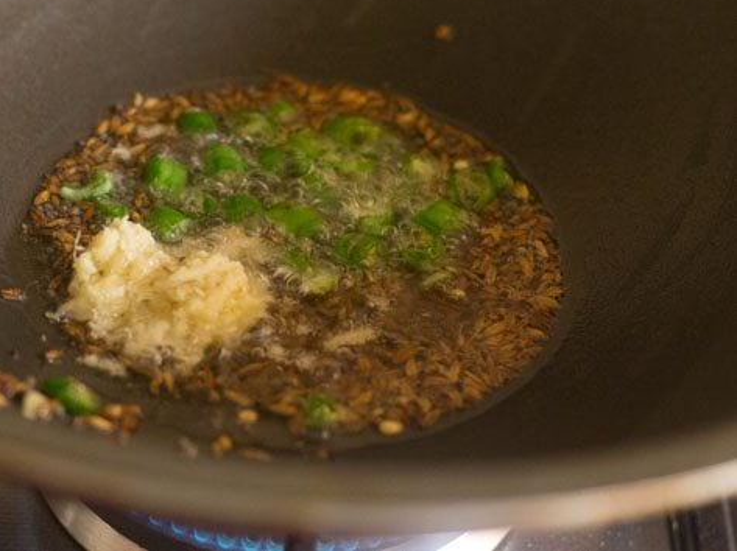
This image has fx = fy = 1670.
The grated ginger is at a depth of 9.3 in.
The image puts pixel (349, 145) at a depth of 10.6 in.
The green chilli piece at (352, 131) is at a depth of 10.7 in.
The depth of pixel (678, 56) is 9.9 in.
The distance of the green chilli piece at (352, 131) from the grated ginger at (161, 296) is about 2.1 in.
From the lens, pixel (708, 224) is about 9.4 in away.
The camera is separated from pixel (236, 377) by 9.1 in.
